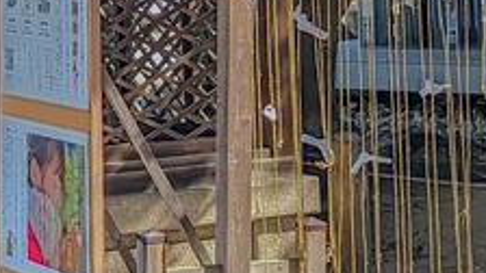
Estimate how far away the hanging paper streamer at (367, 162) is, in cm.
683.0
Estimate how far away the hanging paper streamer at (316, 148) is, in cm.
698.8
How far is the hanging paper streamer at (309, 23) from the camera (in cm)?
654.9
